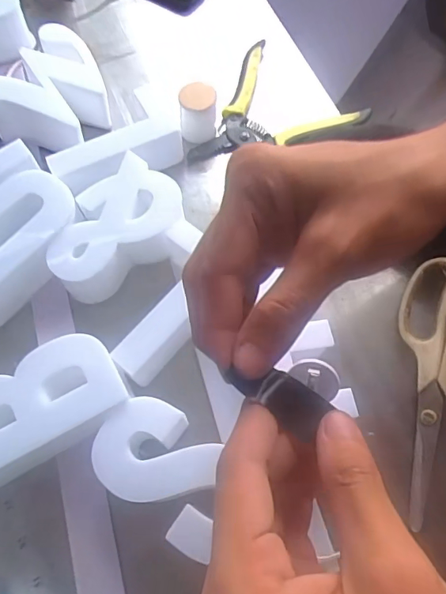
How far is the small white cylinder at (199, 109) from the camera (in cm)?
41.2
